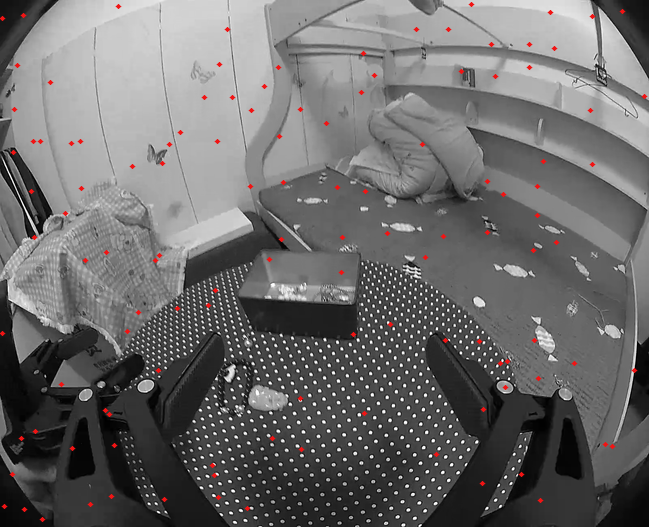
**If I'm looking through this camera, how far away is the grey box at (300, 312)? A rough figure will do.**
281 millimeters

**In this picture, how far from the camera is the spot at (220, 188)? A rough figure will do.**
1359 millimeters

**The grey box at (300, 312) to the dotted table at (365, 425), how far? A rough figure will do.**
145 millimeters

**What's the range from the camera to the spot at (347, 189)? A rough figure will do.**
1371 millimeters

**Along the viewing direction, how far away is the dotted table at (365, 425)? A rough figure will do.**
212 millimeters

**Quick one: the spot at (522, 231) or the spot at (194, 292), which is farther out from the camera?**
The spot at (522, 231)

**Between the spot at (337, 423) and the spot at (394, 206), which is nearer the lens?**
The spot at (337, 423)

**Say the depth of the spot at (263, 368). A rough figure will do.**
278 millimeters

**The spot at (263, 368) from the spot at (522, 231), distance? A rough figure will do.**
1230 millimeters

